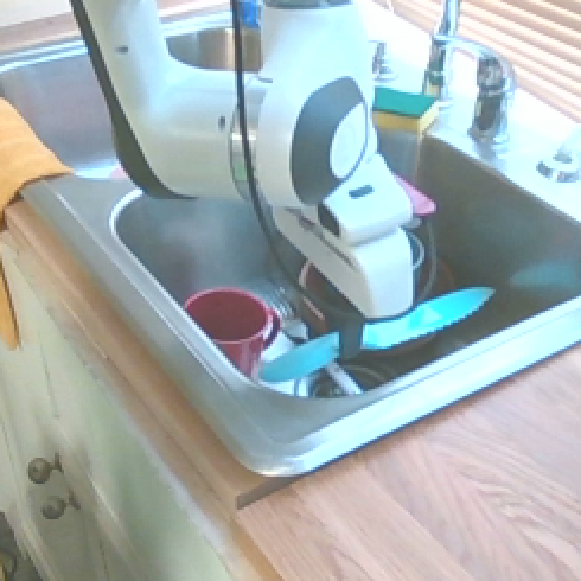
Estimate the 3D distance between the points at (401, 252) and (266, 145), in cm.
16.7
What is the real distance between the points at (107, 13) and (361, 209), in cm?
24.8
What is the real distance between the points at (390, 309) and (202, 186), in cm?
19.0
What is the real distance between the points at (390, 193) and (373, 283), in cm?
7.3
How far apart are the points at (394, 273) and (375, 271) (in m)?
0.02
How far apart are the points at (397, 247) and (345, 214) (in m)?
0.05
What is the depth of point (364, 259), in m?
0.74
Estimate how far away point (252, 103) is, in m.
0.64
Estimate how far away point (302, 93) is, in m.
0.64
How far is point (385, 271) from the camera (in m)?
0.75
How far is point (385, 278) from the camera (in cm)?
75.1
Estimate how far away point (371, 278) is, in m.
0.74
